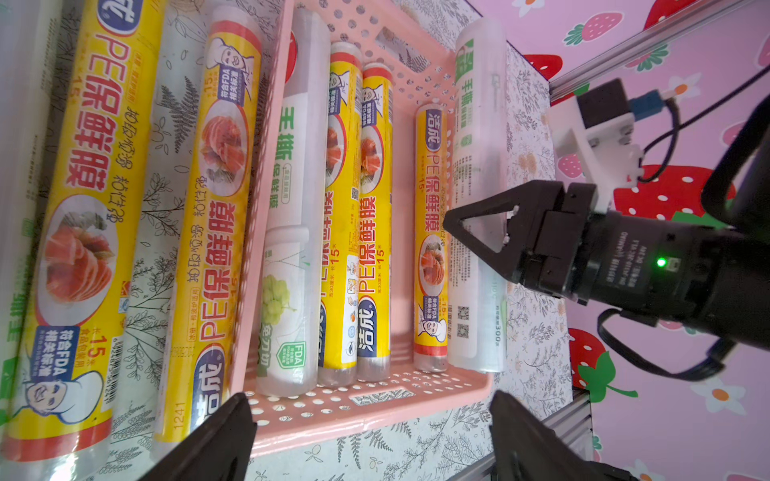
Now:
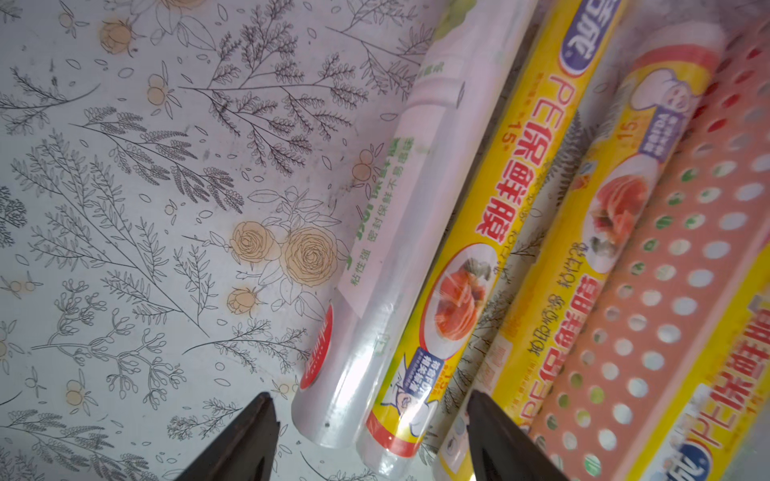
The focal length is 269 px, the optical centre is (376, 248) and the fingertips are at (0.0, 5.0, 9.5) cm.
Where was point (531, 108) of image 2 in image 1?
[86, 63]
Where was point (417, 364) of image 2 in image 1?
[41, 345]
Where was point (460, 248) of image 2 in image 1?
[56, 206]
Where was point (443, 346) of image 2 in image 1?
[69, 311]
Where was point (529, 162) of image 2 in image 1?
[103, 111]
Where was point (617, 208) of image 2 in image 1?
[217, 143]
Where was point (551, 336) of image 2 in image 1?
[201, 260]
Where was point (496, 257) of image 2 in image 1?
[103, 205]
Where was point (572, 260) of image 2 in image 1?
[199, 192]
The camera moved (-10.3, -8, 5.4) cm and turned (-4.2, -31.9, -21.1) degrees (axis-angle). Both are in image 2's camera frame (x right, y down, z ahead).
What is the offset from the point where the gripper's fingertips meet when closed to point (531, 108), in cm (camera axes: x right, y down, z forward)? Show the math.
Match in image 1: (86, 63)
Lens distortion: small
Corrected for the turn = (86, 63) rotated by (4.2, 31.9, 21.1) degrees = (356, 37)
Shift in x = 356 - 531 = -175 px
Pixels from centre = 356 - 376 = -20 px
Depth = (focal length · move right - pixels from centre · move ahead) / shift = (269 · (-10.3) - (-20) · 5.4) / (-175) = (-2770.7 - (-108)) / (-175) = -2662.7 / (-175) = 15.2 cm
Right of the camera ≈ 8.8 cm
Down from the camera ≈ -7.4 cm
From the fingertips = (right, down, depth) - fingertips = (8.8, -7.4, 15.2) - (0.0, 5.0, 9.5) = (8.8, -12.4, 5.7) cm
Between the fingers? no
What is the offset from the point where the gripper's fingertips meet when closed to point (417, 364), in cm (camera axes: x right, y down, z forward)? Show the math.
Match in image 1: (41, 345)
Lens distortion: small
Corrected for the turn = (41, 345) rotated by (4.2, 31.9, 21.1) degrees = (277, 234)
Shift in x = 277 - 417 = -140 px
Pixels from centre = 277 - 376 = -99 px
Depth = (focal length · move right - pixels from centre · move ahead) / shift = (269 · (-10.3) - (-99) · 5.4) / (-140) = (-2770.7 - (-534.6)) / (-140) = -2236.1 / (-140) = 16.0 cm
Right of the camera ≈ 2.5 cm
Down from the camera ≈ 6.5 cm
From the fingertips = (right, down, depth) - fingertips = (2.5, 6.5, 16.0) - (0.0, 5.0, 9.5) = (2.5, 1.5, 6.5) cm
Between the fingers? no
